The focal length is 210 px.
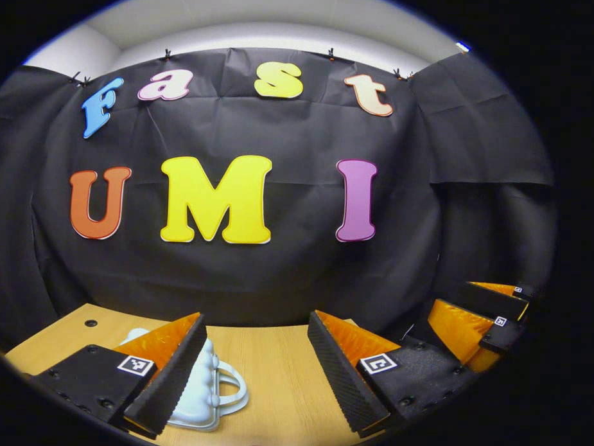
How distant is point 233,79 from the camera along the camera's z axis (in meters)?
0.531

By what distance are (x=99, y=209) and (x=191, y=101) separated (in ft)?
1.781

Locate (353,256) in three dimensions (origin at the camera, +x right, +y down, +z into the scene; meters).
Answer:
(0.191, 0.125, 0.654)

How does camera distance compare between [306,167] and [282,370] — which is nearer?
[282,370]

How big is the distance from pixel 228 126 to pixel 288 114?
204mm

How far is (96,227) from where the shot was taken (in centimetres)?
44.7

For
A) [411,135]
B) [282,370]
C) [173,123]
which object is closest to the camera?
[282,370]

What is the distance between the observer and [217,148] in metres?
0.547

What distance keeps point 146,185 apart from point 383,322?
1.047 meters

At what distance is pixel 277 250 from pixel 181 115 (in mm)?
596

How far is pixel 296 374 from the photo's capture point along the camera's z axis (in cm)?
39.2

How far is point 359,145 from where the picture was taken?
632mm

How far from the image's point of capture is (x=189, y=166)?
1.727 feet

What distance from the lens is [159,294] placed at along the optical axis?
51.6 cm

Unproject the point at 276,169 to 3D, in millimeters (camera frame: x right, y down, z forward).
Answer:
(-58, -181, 592)

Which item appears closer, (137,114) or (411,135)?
(137,114)

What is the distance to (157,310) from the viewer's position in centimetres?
51.6

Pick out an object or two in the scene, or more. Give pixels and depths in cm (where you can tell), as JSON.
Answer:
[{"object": "wooden table", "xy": [276, 379], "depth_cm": 36.6}, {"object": "tabletop", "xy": [90, 323]}, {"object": "small pale blue suitcase", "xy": [208, 388]}]
